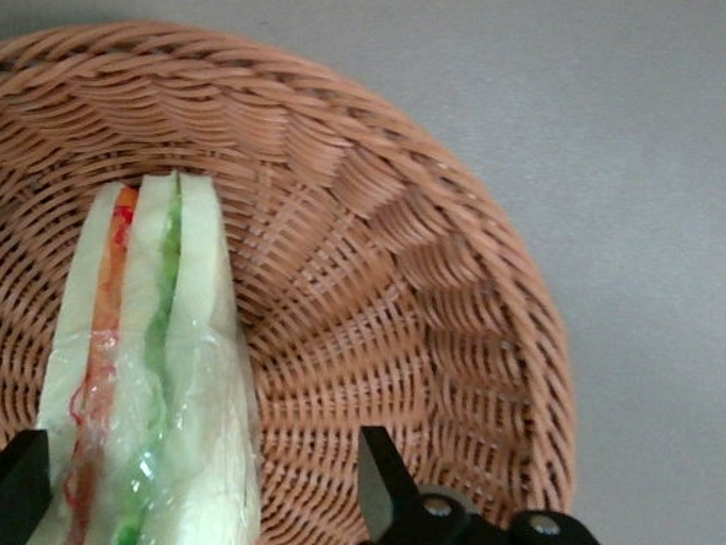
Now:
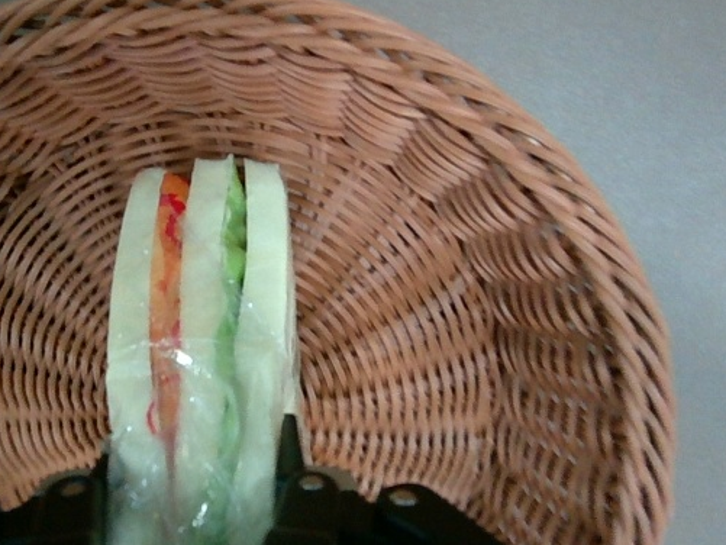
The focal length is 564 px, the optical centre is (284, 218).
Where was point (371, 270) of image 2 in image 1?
[313, 281]
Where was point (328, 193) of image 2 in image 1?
[273, 213]
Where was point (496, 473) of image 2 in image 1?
[432, 464]
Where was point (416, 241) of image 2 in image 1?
[353, 254]
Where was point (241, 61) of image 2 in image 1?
[190, 98]
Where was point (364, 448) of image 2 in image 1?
[312, 445]
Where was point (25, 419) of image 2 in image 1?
out of view
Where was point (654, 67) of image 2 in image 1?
[554, 99]
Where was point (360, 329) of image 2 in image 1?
[304, 336]
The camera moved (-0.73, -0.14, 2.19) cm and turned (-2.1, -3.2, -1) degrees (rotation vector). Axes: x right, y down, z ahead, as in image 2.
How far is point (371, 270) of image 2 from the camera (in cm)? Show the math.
Same point in image 1: (313, 281)
Lens distortion: small
With the camera's turn undone = (313, 281) rotated by (2.1, 3.2, 1) degrees = (344, 261)
Disparity in x = 344 - 371 = -27 px
Pixels from centre = 344 - 284 = 60 px
Depth = (focal length * move right - pixels from centre * move ahead) / disparity = (564 * (-0.73) - 60 * 2.19) / (-27) = (-411.72 - 131.4) / (-27) = -543.12 / (-27) = 20.1 cm
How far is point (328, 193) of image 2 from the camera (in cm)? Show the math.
Same point in image 1: (273, 213)
Lens distortion: small
With the camera's turn undone = (273, 213) rotated by (2.1, 3.2, 1) degrees = (305, 192)
Disparity in x = 305 - 328 = -23 px
Pixels from centre = 305 - 284 = 21 px
Depth = (focal length * move right - pixels from centre * move ahead) / disparity = (564 * (-0.73) - 21 * 2.19) / (-23) = (-411.72 - 45.99) / (-23) = -457.71 / (-23) = 19.9 cm
